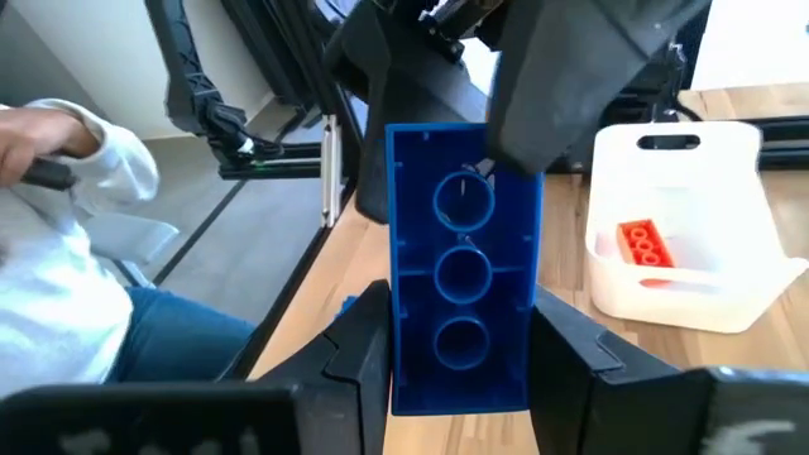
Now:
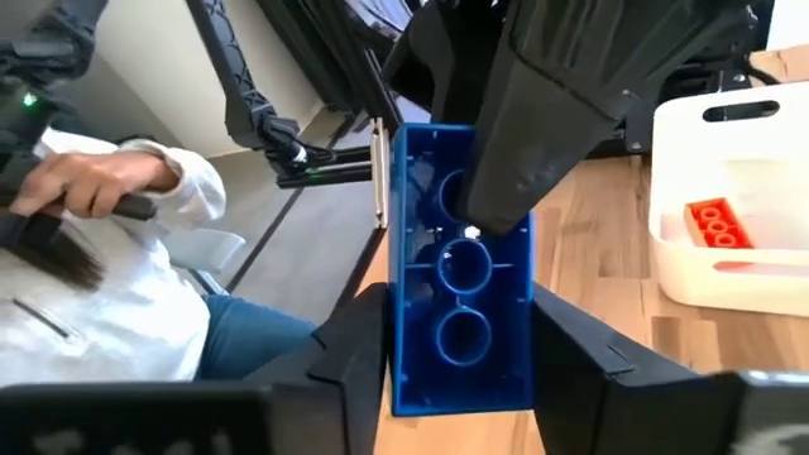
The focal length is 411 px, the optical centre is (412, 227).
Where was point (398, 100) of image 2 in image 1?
[353, 100]
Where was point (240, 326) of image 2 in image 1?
[167, 323]
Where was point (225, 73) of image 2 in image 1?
[170, 51]
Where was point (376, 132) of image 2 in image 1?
[328, 129]
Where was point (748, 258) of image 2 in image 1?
[669, 276]
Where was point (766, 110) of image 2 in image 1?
[689, 143]
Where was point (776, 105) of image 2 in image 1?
[698, 139]
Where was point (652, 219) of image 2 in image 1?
[589, 235]
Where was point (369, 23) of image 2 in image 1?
[329, 17]
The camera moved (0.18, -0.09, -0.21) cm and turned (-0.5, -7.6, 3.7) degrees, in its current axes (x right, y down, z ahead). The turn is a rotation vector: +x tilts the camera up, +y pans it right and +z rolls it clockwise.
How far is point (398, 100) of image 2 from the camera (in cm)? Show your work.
Match in image 1: (353, 100)
Lens distortion: small
With the camera's turn undone = (353, 100) rotated by (0.5, 7.6, -3.7) degrees = (400, 100)
Disparity in x = 400 - 398 = 2 px, too small to triangulate
Depth by eye ≈ 56.2 cm
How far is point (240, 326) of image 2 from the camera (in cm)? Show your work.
Match in image 1: (167, 323)
Lens distortion: small
With the camera's turn undone = (167, 323) rotated by (0.5, 7.6, -3.7) degrees = (242, 326)
Disparity in x = 242 - 240 = 2 px, too small to triangulate
Depth by eye ≈ 72.2 cm
